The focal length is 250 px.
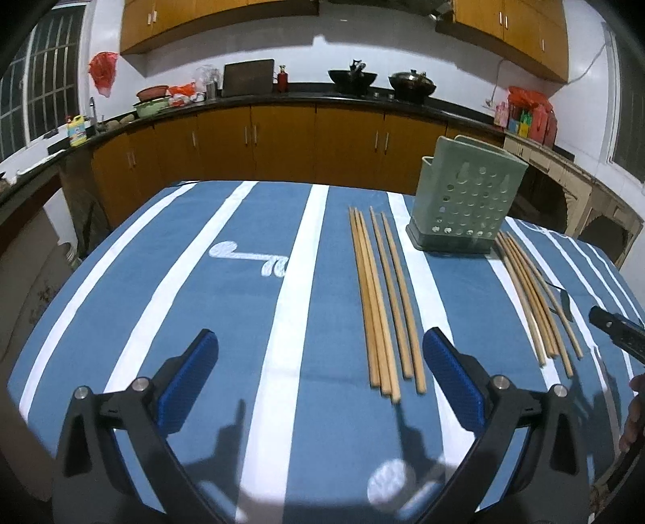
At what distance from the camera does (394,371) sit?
0.544 feet

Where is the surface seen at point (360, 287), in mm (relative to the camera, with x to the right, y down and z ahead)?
(38, 24, 238)

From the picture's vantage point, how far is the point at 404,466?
0.370 feet

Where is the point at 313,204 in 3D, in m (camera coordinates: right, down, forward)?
(-0.012, -0.091, 0.373)

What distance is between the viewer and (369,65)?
1.38 metres

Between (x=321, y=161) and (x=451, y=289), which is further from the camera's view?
(x=321, y=161)

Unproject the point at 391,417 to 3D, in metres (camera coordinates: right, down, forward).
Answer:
(0.048, 0.107, 0.142)

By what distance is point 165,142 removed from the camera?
4.321 feet

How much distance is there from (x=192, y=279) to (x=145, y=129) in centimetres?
169.5

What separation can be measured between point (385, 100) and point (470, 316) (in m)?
1.41

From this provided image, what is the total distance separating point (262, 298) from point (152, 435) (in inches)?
7.12

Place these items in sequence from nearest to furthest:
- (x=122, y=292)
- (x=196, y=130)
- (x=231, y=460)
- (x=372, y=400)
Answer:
(x=231, y=460) < (x=372, y=400) < (x=122, y=292) < (x=196, y=130)

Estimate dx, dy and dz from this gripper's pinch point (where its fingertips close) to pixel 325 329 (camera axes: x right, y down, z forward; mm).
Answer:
(3, 20, 70)

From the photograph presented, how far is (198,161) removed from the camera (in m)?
1.41

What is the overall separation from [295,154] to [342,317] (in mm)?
1352

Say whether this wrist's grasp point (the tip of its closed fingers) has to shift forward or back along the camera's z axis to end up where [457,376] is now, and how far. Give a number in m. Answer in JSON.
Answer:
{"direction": "back", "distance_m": 0.055}

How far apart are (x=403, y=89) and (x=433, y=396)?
5.489 feet

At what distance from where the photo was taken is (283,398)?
0.499 feet

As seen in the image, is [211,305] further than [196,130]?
No

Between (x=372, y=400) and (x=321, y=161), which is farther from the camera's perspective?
(x=321, y=161)

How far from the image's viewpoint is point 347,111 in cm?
117.3

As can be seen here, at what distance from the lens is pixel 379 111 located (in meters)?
1.16

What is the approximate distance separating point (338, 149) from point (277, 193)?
1.09 metres

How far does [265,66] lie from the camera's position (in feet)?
4.60

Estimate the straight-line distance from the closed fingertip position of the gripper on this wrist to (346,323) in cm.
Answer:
8.0

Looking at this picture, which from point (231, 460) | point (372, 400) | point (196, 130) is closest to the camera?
point (231, 460)

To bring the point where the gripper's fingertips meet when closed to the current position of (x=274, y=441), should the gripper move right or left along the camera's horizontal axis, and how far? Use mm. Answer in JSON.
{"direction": "left", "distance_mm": 30}
